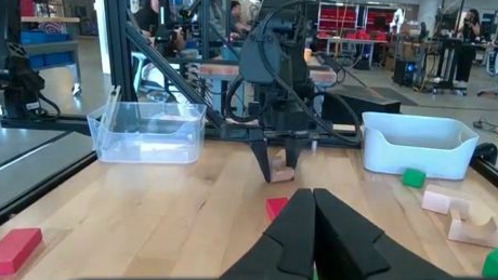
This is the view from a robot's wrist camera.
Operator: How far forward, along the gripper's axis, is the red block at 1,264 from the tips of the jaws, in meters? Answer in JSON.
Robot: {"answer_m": 0.188}
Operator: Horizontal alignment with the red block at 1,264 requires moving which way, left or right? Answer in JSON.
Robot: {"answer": "left"}
